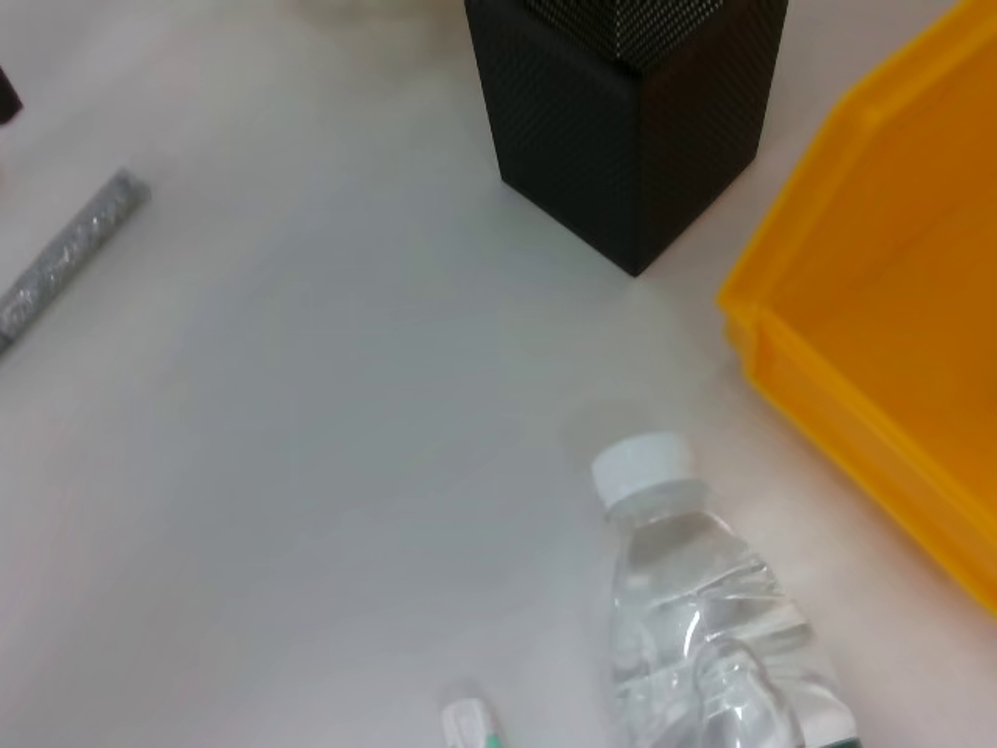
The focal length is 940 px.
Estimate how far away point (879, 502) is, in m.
0.28
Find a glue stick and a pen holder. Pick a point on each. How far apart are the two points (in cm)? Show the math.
Glue stick: at (70, 256), depth ≈ 37.2 cm
Pen holder: at (630, 111), depth ≈ 26.3 cm
Difference in the image plane ≈ 20.6 cm
Depth difference = 37.2 - 26.3 = 10.9 cm
Distance = √(difference in the image plane² + depth difference²) = √(20.6² + 10.9²) = 23.3 cm
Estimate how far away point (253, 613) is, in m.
0.32
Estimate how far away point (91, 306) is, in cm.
37.4
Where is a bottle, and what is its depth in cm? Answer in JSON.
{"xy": [700, 624], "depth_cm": 29.9}
